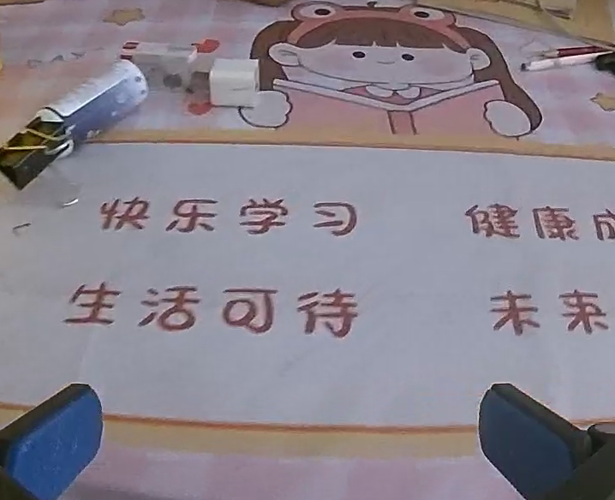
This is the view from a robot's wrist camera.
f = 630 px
* **distance between the spot at pixel (411, 148) and the spot at pixel (557, 205) (cm):** 9.4
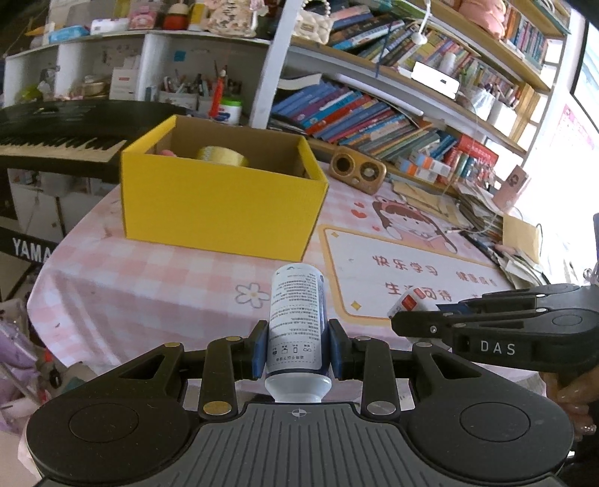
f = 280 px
* **distance between the spot at pixel (461, 43) and the spot at pixel (204, 62) (cm):** 88.2
